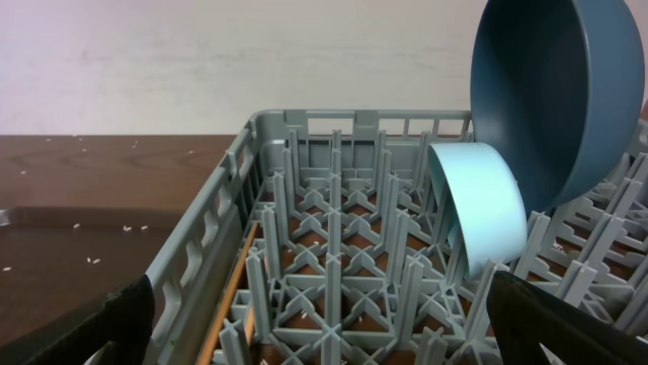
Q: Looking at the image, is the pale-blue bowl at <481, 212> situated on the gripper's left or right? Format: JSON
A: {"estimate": "right"}
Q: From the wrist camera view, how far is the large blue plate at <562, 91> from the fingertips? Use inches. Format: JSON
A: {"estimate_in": 12.1}
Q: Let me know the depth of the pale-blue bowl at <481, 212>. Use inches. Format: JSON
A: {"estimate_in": 8.9}
